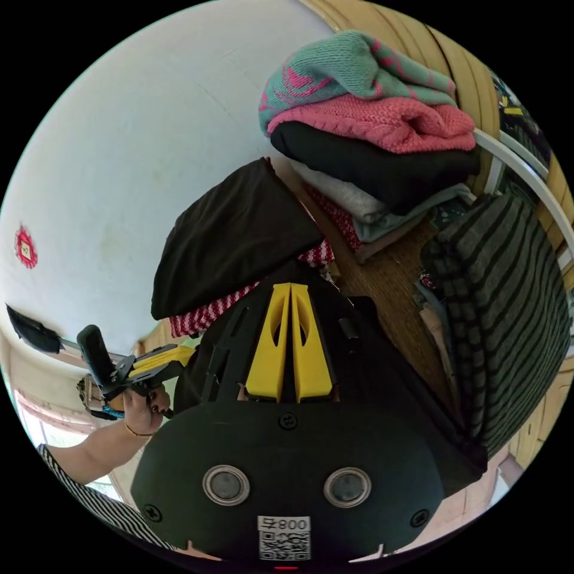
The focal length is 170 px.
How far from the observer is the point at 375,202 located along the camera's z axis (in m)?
0.25

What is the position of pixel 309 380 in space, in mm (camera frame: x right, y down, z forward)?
(8, 36, 62)

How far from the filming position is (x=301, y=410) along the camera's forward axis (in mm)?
47

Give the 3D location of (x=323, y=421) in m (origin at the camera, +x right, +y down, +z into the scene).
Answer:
(0.011, 0.042, 0.043)

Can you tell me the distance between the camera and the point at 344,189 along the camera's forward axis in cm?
28.7

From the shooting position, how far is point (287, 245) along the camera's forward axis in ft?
0.71

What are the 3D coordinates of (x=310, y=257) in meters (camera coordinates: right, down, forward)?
(0.030, -0.047, 0.234)

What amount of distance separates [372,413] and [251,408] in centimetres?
4.1

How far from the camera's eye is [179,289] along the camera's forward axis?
262 mm

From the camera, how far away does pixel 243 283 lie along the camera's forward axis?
0.24 meters

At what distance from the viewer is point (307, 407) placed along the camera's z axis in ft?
0.16

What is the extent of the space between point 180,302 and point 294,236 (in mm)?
219

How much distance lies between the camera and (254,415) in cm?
4.5

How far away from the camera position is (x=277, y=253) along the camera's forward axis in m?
0.22

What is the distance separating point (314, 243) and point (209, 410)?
200 millimetres
